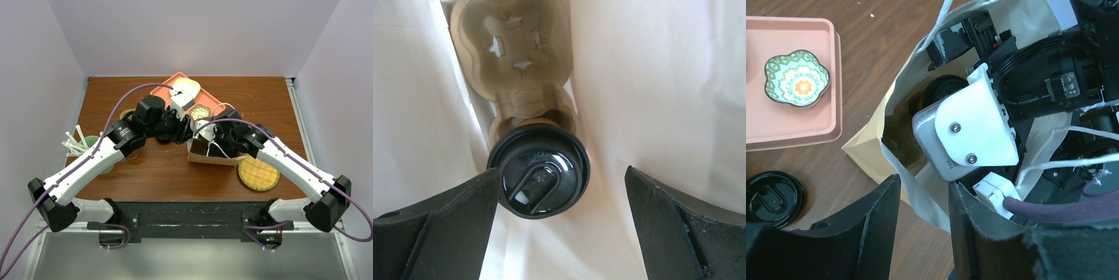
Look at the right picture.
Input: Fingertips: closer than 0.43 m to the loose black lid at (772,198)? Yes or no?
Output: yes
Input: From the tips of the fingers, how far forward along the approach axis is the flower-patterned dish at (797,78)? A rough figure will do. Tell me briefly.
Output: The flower-patterned dish at (797,78): 0.27 m.
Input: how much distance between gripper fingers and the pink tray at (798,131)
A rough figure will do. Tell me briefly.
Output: About 0.33 m from the pink tray at (798,131).
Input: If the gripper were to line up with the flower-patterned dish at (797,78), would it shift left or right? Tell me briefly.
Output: Easy: left.
